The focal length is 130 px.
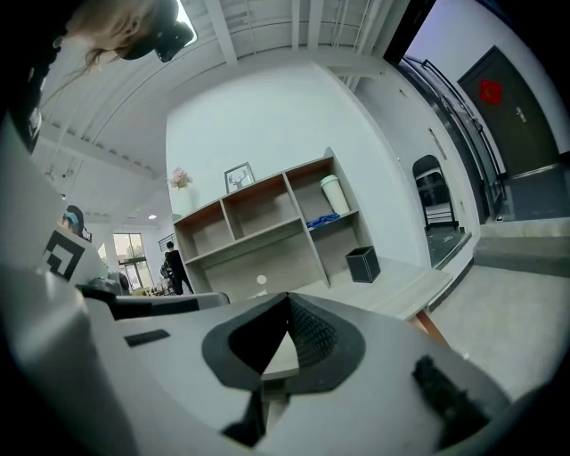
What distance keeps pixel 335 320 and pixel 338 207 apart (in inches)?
23.28

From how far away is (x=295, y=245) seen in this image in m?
0.68

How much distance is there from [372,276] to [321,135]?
78.8 cm

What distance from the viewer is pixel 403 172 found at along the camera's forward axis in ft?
2.20

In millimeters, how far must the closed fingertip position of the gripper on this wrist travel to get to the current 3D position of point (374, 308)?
360

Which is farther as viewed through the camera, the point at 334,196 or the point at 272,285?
the point at 272,285

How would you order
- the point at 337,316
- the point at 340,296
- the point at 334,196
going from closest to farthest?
the point at 337,316, the point at 340,296, the point at 334,196

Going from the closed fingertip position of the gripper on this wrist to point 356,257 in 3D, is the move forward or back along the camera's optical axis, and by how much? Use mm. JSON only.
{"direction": "forward", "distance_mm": 353}

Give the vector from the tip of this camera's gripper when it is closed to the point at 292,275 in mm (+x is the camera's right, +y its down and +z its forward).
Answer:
(29, 193, 566)

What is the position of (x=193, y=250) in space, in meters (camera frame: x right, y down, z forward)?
(-0.528, 0.126, 0.653)

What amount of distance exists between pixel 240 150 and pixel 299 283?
0.83 metres

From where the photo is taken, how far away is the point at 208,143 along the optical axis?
713mm

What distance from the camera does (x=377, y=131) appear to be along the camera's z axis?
2.223ft

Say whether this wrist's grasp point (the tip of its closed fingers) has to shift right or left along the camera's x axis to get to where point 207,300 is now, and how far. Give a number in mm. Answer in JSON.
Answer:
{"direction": "left", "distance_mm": 68}

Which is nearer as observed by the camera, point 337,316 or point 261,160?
point 337,316

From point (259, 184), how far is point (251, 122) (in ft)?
1.66

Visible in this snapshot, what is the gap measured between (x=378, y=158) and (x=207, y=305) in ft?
3.28

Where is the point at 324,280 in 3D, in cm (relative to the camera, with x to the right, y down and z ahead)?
(15.6, 22.4, 54.7)

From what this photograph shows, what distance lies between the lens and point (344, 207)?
0.59 meters

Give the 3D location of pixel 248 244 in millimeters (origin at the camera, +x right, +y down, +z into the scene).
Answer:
(-203, 84, 671)

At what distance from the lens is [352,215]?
0.62 meters

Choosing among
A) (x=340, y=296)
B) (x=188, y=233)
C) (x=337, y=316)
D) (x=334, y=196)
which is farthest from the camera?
(x=188, y=233)

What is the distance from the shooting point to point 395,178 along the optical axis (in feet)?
2.20

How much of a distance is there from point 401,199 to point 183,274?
14.000 feet

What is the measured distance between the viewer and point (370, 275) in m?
0.43

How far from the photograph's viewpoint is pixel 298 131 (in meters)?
0.70
